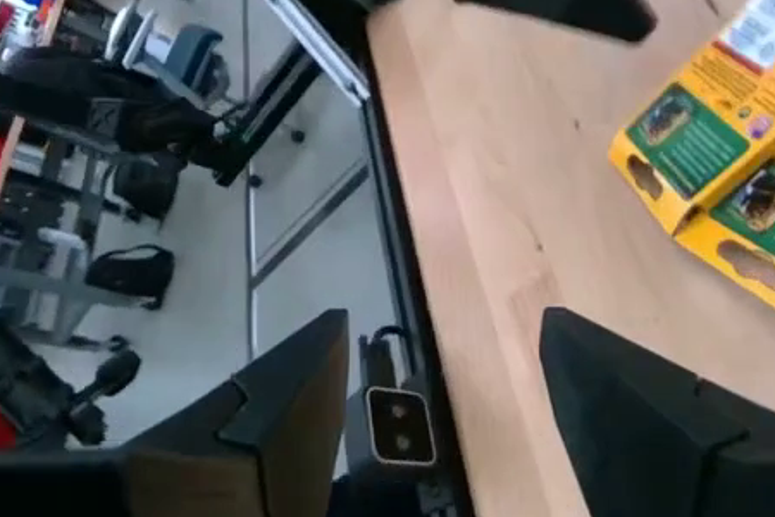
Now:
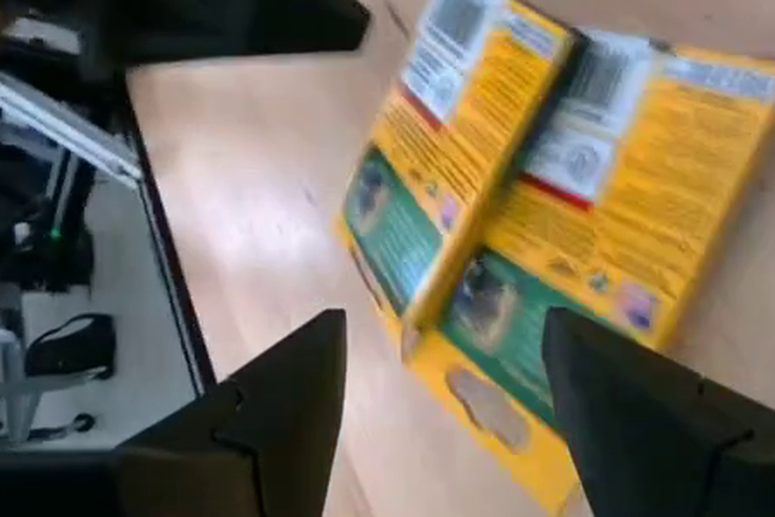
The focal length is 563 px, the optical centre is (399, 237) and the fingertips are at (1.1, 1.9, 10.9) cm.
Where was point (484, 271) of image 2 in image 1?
[771, 177]
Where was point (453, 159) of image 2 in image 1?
[774, 92]
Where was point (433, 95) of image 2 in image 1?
[757, 51]
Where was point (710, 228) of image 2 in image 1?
out of view
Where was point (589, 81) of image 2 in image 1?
out of view
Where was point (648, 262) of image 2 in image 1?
out of view
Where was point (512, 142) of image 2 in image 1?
out of view
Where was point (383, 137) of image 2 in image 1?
[690, 79]
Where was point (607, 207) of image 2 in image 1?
out of view
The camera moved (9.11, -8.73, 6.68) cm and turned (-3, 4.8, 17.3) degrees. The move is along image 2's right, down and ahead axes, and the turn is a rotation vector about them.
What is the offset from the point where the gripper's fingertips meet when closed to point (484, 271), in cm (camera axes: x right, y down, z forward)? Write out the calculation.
Match in image 1: (771, 177)
Lens distortion: small
Corrected for the turn = (771, 177) rotated by (3, -4.8, -17.3) degrees = (674, 54)
Disparity in y = 54 − 271 = -217 px
Pixels from centre = 54 − 237 = -183 px
Depth = (focal length × move down − pixels from centre × move ahead) ÷ disparity = (563 × (-8.73) − (-183) × 6.68) ÷ (-217) = (-4914.99 − (-1222.44)) ÷ (-217) = -3692.55 ÷ (-217) = 17.0 cm
Right of the camera = (x − centre x) × depth ÷ focal length = (484 − 399) × 17.0 ÷ 563 = 2.6 cm
Down from the camera = (y − centre y) × depth ÷ focal length = (271 − 237) × 17.0 ÷ 563 = 1.0 cm
From the fingertips = (right, down, depth) − fingertips = (2.6, 1.0, 17.0) − (1.1, 1.9, 10.9) = (1.5, -0.9, 6.1) cm
Between the fingers? no
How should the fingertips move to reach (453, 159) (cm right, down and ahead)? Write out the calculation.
Match in image 1: (774, 92)
Lens distortion: small
Corrected for the turn = (774, 92) rotated by (3, -4.8, -17.3) degrees = (655, -28)
Disparity in x = 655 − 453 = 202 px
Pixels from centre = 655 − 399 = 256 px
Depth = (focal length × move right − pixels from centre × move ahead) ÷ disparity = (563 × 9.11 − 256 × 6.68) ÷ 202 = (5128.93 − 1710.08) ÷ 202 = 3418.85 ÷ 202 = 16.9 cm
Right of the camera = (x − centre x) × depth ÷ focal length = (453 − 399) × 16.9 ÷ 563 = 1.6 cm
Down from the camera = (y − centre y) × depth ÷ focal length = (159 − 237) × 16.9 ÷ 563 = -2.3 cm
From the fingertips = (right, down, depth) − fingertips = (1.6, -2.3, 16.9) − (1.1, 1.9, 10.9) = (0.5, -4.2, 6.0) cm
Between the fingers? no
